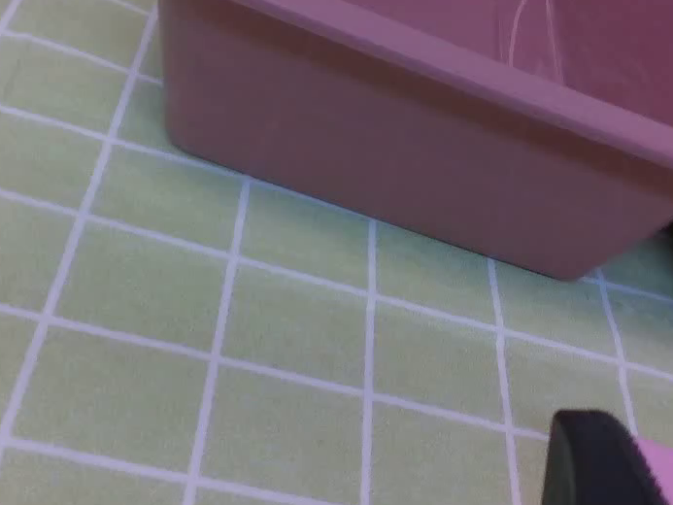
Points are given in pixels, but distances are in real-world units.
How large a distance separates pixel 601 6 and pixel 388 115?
0.701ft

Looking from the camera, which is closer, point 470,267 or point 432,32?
point 470,267

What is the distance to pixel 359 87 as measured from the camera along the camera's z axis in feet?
0.85

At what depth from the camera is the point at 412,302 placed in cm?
29.8

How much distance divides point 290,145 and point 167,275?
60mm

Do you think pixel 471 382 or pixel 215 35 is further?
pixel 471 382

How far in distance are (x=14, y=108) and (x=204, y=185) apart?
0.07 meters

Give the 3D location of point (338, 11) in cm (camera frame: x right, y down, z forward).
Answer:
(0.1, -6.4, 23.3)

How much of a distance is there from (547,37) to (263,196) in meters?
0.22

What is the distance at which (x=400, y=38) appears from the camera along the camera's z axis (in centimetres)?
23.5

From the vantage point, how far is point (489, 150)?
0.27 metres

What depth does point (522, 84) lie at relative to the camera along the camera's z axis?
9.53 inches

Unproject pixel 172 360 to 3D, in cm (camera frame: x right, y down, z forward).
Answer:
(-4.7, 3.1, 25.0)

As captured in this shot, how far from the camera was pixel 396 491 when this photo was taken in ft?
0.81

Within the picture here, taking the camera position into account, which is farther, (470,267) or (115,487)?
(470,267)

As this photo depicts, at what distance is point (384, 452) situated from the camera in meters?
0.25

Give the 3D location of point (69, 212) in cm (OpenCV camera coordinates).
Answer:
(-8.2, -1.2, 27.2)

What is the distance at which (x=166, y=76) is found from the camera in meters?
0.27

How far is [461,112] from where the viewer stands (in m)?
0.26

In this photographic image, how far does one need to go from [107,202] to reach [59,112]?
0.139 ft

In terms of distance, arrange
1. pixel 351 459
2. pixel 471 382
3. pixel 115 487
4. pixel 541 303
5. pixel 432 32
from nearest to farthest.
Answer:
pixel 115 487, pixel 351 459, pixel 471 382, pixel 541 303, pixel 432 32

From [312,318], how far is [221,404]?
4.6cm

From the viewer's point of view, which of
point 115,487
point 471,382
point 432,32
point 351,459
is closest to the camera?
point 115,487
